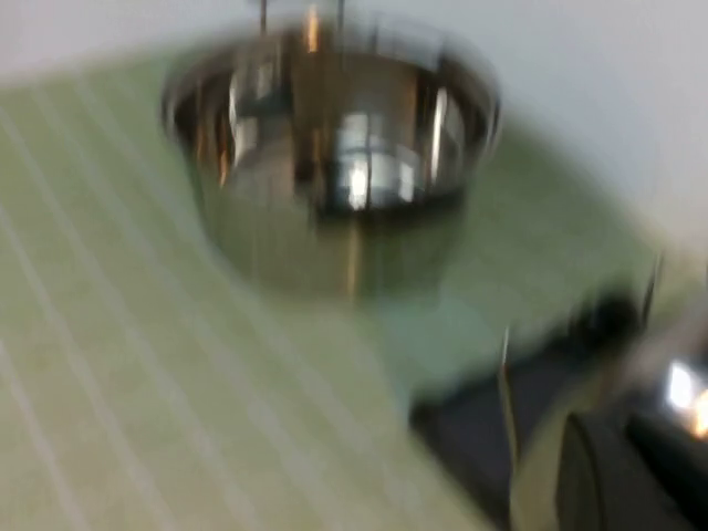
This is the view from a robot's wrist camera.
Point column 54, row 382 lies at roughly 44 centimeters from the camera.
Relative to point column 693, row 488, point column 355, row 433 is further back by 32 centimeters.
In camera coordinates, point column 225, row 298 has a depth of 49 centimeters.
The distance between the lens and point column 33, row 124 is 63 centimeters.
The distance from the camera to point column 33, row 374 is 44 centimeters.
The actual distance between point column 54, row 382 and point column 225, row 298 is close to 12 centimeters.
